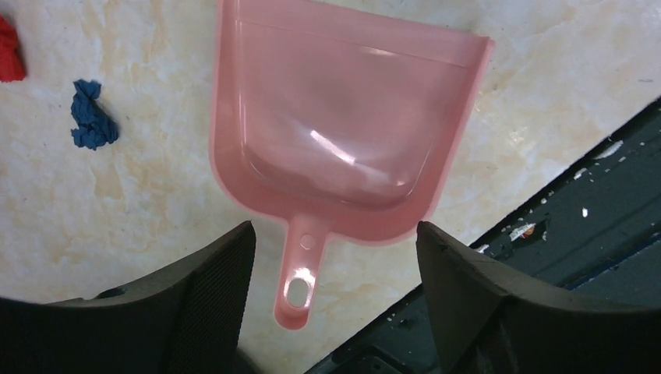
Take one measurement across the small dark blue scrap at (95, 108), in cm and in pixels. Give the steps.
Physical span ~ 4.8 cm
Opposite edges: (95, 81), (95, 149)
Apparent span = 149 - 81 = 68 px
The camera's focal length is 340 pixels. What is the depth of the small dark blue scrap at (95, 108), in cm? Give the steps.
Depth = focal length * physical span / apparent span = 340 * 4.8 / 68 = 24.0 cm
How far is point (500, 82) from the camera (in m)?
0.179
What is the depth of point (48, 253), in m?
0.334
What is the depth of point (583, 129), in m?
0.181
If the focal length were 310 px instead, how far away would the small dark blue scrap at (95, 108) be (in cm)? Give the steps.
Depth = focal length * physical span / apparent span = 310 * 4.8 / 68 = 21.9 cm
